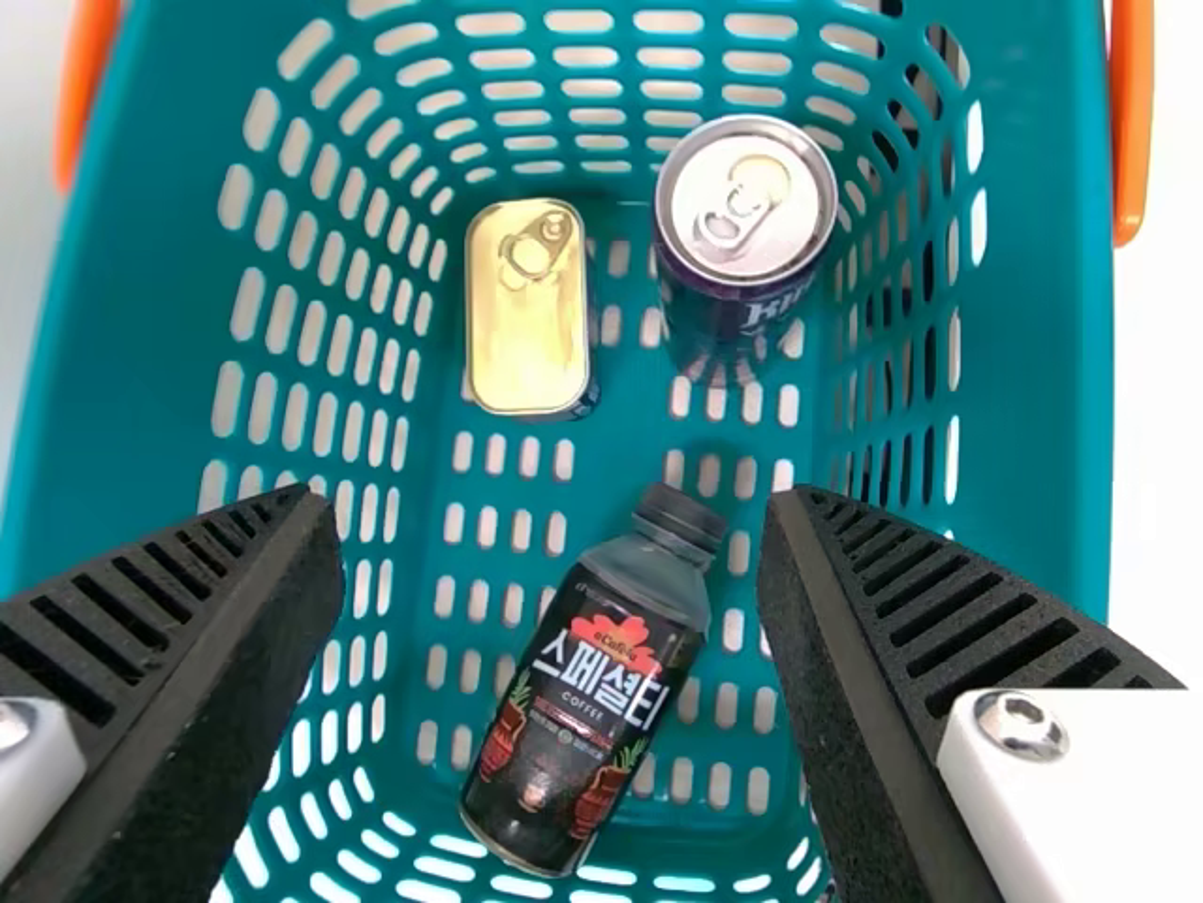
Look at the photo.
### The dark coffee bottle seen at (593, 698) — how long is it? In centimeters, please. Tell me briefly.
Measured along its longest side, the dark coffee bottle seen at (593, 698) is about 16.4 cm.

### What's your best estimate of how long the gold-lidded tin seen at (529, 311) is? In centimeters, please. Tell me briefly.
The length of the gold-lidded tin seen at (529, 311) is about 10.3 cm.

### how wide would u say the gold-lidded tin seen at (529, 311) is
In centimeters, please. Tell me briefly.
The true width of the gold-lidded tin seen at (529, 311) is 5.6 cm.

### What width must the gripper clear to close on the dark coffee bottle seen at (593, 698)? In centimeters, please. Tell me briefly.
Edge to edge, the dark coffee bottle seen at (593, 698) spans 6.1 cm.

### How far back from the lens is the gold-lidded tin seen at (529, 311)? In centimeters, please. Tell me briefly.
Measured from the camera, the gold-lidded tin seen at (529, 311) is 33.3 cm away.

